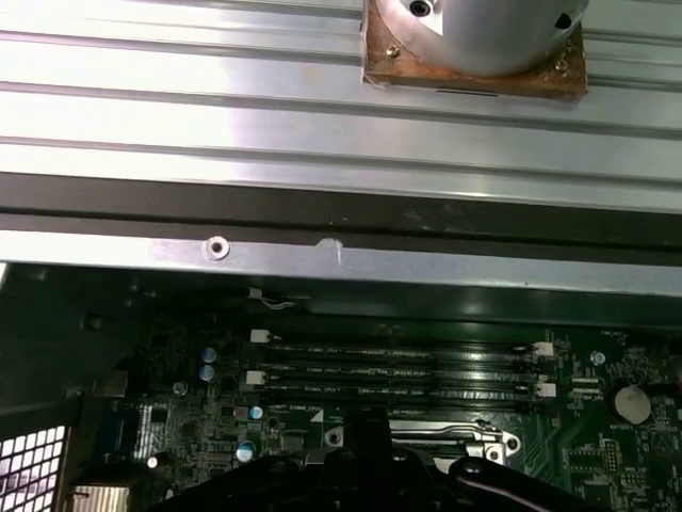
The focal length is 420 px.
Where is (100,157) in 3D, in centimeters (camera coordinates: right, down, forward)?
(-15.1, -6.6, 26.4)

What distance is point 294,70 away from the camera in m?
0.295

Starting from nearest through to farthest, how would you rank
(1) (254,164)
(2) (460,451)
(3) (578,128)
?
(2) (460,451)
(1) (254,164)
(3) (578,128)

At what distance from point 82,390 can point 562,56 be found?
14.15 inches

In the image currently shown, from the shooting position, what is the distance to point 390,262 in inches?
3.47

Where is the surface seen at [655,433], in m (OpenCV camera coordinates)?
(0.175, 0.095, 0.231)

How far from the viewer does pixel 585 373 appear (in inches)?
9.31

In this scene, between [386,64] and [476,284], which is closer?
[476,284]

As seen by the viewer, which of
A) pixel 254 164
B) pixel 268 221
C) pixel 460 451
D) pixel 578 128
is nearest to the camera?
pixel 268 221

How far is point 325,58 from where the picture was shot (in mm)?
299

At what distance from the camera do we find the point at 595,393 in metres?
0.234

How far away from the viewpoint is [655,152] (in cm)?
29.2

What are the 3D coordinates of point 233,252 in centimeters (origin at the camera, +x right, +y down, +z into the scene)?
(-2.2, -0.2, 8.7)

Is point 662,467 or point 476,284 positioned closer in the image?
point 476,284

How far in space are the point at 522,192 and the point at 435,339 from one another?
123mm

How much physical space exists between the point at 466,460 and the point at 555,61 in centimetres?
29.5

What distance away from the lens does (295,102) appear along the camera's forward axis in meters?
0.288

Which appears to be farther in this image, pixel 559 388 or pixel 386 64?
pixel 386 64

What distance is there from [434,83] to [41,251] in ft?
0.901

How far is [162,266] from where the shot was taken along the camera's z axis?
86mm

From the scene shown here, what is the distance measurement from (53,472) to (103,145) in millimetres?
189

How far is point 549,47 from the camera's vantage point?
28.2cm

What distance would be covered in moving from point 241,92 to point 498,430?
0.863ft
